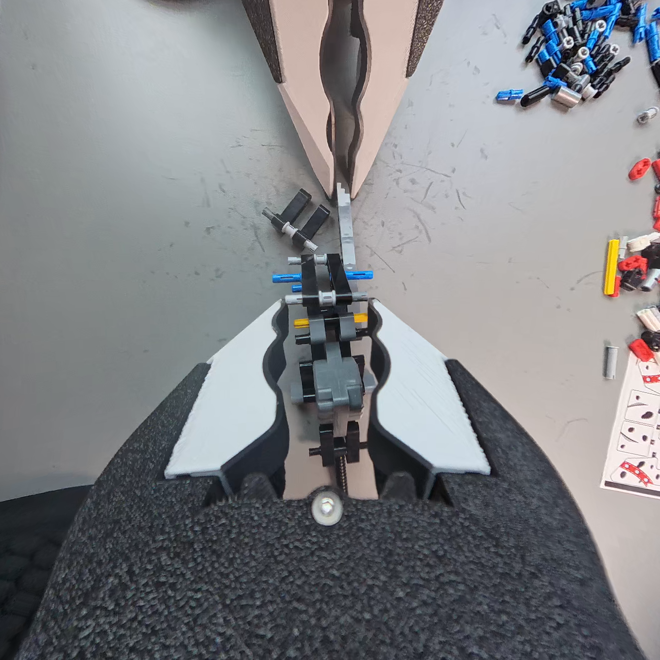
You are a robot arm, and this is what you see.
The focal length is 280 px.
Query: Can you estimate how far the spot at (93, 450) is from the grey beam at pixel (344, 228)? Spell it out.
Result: twenty-two centimetres
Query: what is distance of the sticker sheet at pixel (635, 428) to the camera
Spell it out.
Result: twenty-one centimetres
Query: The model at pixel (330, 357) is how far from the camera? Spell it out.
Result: fourteen centimetres
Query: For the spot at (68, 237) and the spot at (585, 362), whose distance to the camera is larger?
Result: the spot at (585, 362)
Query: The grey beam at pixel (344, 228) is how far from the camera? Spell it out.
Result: eighteen centimetres
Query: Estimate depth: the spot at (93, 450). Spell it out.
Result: eighteen centimetres
